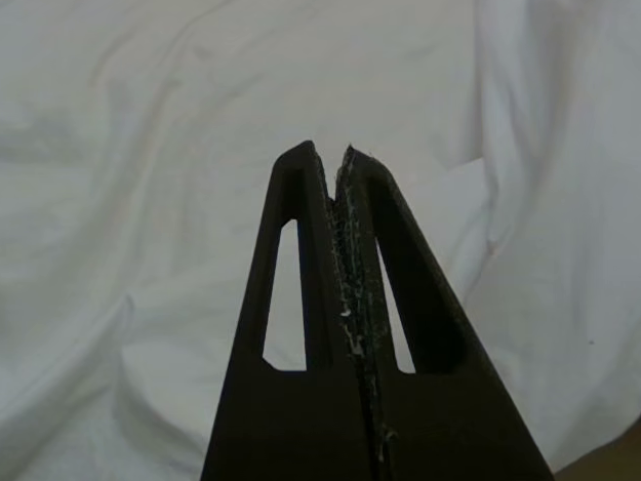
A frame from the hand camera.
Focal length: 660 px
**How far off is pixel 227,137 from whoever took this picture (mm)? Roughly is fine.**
It's roughly 439 mm from the lens.

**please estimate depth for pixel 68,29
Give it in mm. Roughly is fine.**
It's about 463 mm away.

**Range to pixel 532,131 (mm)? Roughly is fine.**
I'd say 417 mm.

